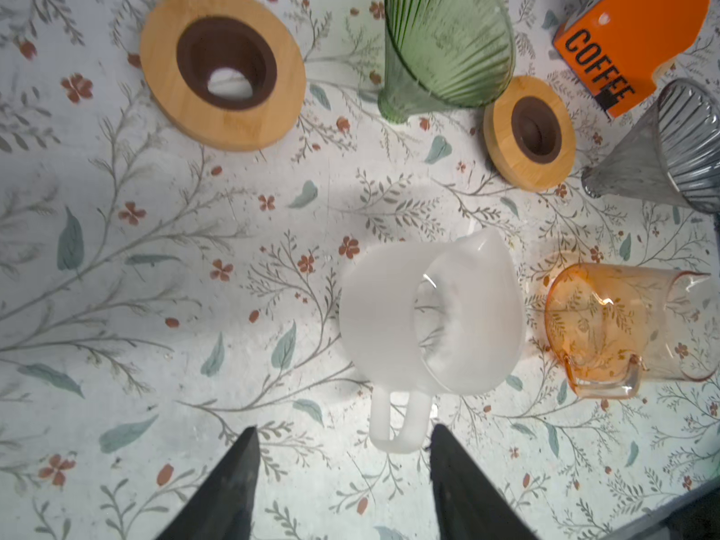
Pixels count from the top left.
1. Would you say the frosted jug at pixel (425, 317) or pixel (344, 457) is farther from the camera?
The frosted jug at pixel (425, 317), by depth.
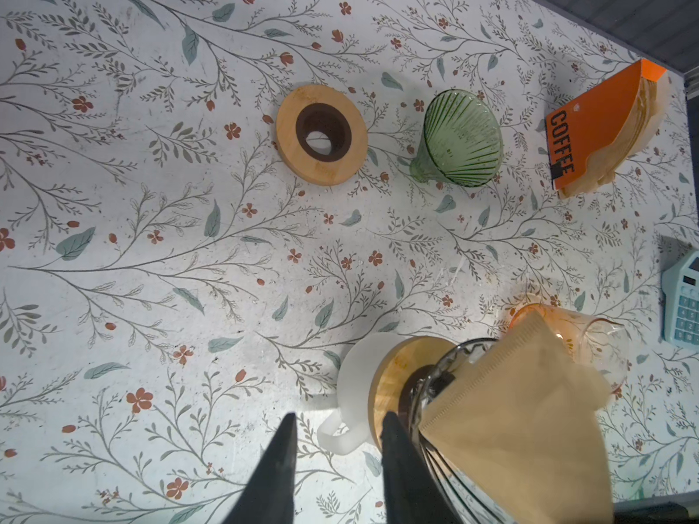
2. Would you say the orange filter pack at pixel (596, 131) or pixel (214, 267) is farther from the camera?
The orange filter pack at pixel (596, 131), by depth.
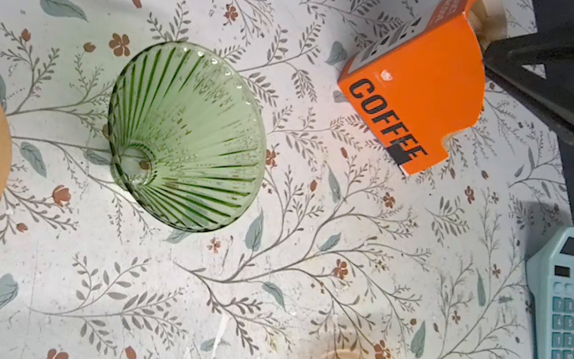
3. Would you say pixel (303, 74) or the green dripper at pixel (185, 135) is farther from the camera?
Pixel (303, 74), by depth.
